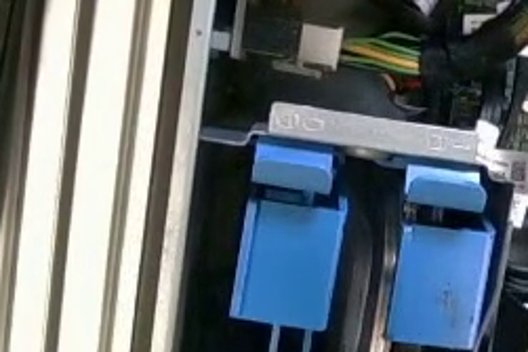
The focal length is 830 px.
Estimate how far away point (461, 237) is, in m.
0.178
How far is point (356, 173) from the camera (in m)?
0.189
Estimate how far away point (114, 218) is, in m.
0.324
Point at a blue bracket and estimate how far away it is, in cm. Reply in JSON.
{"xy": [440, 291], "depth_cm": 18.0}
